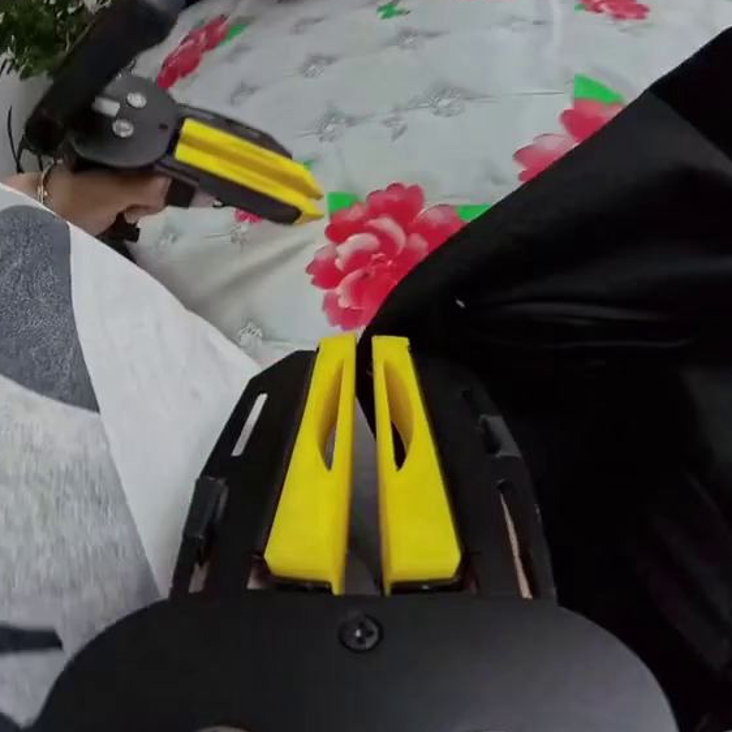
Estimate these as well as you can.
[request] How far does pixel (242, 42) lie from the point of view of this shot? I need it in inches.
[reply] approximately 16.7 inches
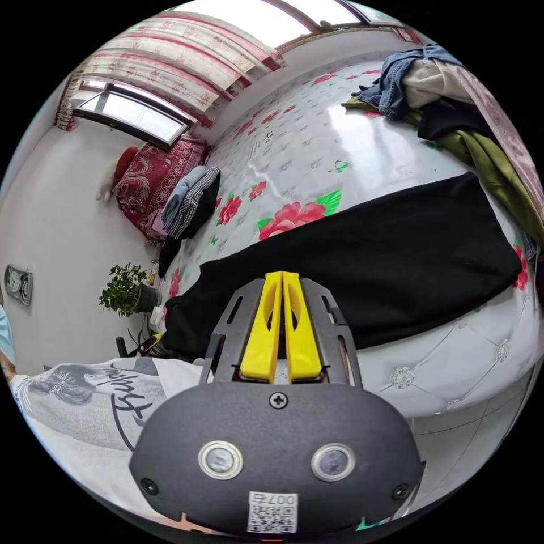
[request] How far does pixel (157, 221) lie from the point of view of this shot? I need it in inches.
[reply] approximately 39.7 inches
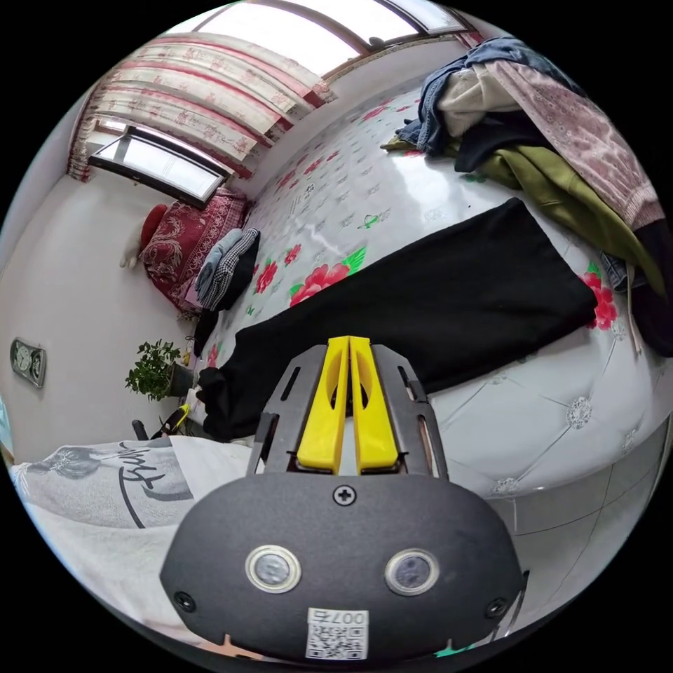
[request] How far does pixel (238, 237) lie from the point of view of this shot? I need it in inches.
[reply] approximately 31.0 inches
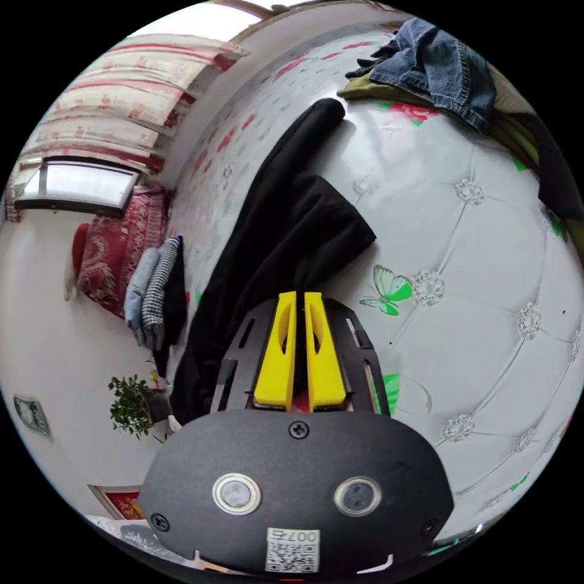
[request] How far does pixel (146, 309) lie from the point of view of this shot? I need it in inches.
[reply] approximately 16.6 inches
